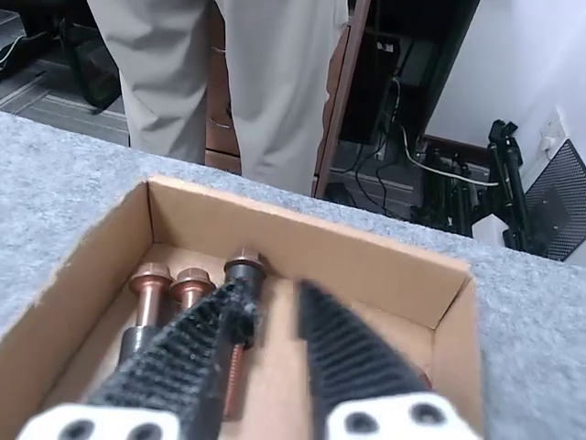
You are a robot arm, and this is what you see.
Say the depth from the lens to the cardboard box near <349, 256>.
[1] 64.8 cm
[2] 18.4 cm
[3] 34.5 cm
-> 2
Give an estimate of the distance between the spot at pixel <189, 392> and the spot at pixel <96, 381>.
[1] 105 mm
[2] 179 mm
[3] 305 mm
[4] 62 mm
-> 1
